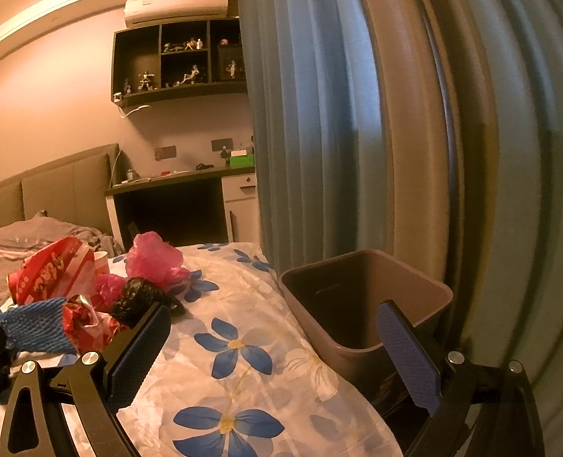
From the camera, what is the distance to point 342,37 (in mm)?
609

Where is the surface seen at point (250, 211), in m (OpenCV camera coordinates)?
(-0.189, -0.104, 1.535)

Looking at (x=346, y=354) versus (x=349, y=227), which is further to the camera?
(x=349, y=227)

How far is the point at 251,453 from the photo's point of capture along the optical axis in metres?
0.164

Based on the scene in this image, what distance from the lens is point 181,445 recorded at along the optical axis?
15.5 centimetres

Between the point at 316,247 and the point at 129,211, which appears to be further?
the point at 129,211

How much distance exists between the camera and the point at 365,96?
57.8cm

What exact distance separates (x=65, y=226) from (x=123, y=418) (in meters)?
1.688

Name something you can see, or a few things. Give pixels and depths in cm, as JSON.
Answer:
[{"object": "brown waste bin", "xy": [428, 295], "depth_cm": 37.3}, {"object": "blue curtain", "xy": [314, 112], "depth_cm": 77.2}]

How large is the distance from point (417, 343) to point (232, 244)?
604 millimetres

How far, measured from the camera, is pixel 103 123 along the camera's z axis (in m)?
1.483

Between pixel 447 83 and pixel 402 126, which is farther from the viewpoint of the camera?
pixel 402 126

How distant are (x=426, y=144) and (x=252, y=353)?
0.468 m

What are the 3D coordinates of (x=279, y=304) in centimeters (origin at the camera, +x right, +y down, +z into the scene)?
(-0.3, 12.7, 41.4)

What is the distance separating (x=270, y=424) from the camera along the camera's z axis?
197 mm

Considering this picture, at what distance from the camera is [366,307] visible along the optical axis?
53.4cm

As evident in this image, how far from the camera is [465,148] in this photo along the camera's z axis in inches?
13.90

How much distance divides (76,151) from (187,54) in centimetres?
114.4
